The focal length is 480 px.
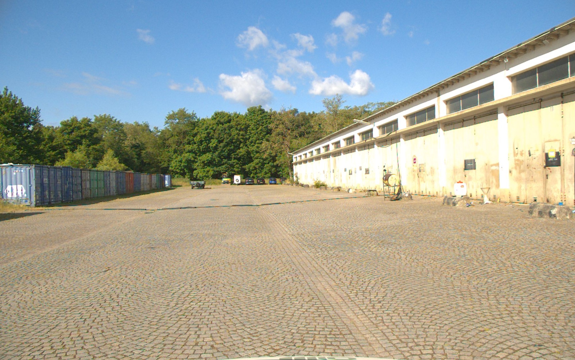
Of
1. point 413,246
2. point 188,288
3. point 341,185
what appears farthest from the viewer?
point 341,185

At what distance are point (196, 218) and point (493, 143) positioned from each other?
12.9 m

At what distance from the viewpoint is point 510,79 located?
19152 mm

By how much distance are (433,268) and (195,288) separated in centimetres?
365

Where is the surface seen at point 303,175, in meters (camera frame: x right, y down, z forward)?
(1.92, -0.25, 79.11)

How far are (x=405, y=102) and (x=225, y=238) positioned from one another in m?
20.1

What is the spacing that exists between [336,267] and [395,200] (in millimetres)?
17422

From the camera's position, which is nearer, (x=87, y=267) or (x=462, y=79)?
(x=87, y=267)

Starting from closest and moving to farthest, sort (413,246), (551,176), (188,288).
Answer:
1. (188,288)
2. (413,246)
3. (551,176)

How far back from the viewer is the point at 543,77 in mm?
17225

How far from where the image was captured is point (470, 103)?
22696 millimetres

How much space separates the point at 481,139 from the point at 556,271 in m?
15.6

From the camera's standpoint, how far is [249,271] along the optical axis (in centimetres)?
787

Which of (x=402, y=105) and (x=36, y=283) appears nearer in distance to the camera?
(x=36, y=283)

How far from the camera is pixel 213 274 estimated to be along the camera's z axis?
25.6ft

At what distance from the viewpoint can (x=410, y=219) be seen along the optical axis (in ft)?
49.8

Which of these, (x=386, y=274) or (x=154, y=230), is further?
(x=154, y=230)

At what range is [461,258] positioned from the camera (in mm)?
8226

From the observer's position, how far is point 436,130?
26.4m

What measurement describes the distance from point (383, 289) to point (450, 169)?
1971 centimetres

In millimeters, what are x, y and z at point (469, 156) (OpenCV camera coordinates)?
(8351, -914, 22738)

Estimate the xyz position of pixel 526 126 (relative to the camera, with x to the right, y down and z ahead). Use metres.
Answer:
(8.82, -1.83, 18.23)

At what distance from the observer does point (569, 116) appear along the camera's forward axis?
1587 centimetres
